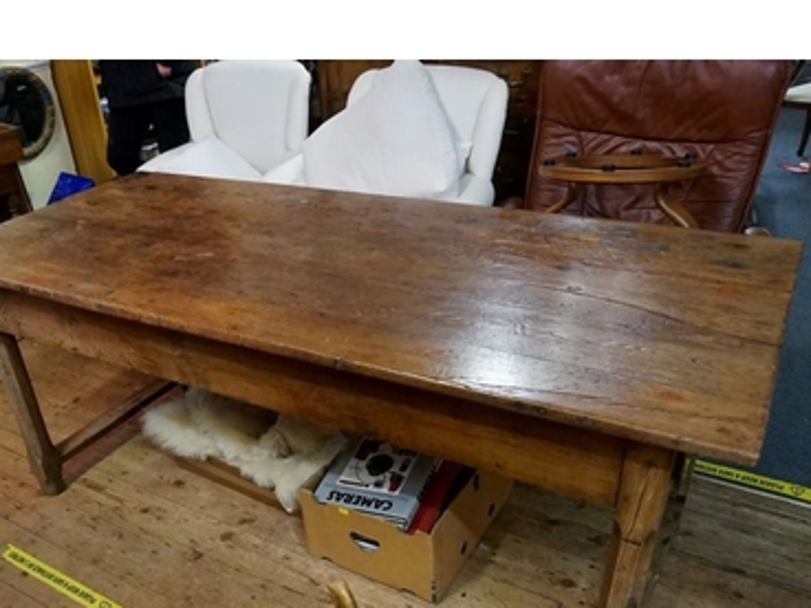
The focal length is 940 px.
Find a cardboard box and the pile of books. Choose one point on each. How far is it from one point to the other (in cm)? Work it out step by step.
Cardboard box: pixel (404, 547), depth ≈ 225.4 cm
Pile of books: pixel (391, 483), depth ≈ 229.8 cm
Offset in the image plane ≈ 15.3 cm
Depth offset = 229.8 - 225.4 = 4.4 cm
Distance = √(offset in the image plane² + depth offset²) = √(15.3² + 4.4²) = 15.9 cm
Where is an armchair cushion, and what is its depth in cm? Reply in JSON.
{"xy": [388, 142], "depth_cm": 312.4}
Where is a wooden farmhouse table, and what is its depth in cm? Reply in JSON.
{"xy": [413, 340], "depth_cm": 181.9}
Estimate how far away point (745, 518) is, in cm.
244.9
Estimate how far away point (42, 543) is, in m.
2.608
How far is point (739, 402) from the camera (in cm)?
159.3
